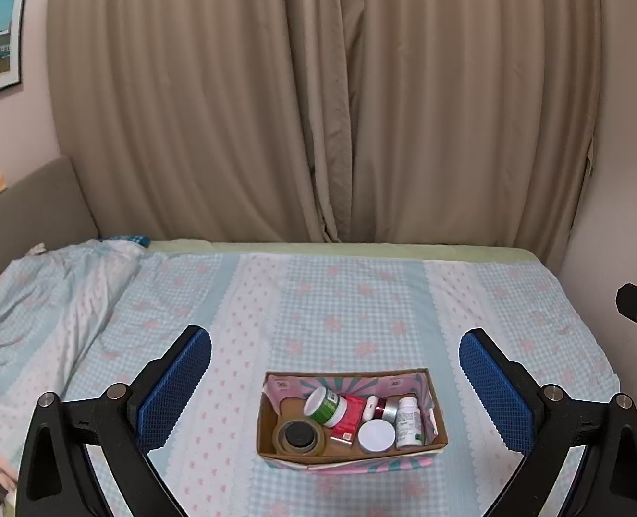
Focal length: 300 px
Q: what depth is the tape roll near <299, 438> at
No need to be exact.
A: 45 cm
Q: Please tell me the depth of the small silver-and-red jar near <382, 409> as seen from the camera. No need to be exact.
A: 49 cm
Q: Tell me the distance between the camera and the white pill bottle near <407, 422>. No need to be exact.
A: 46 cm
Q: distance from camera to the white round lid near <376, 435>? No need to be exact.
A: 45 cm
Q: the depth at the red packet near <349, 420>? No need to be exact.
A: 48 cm
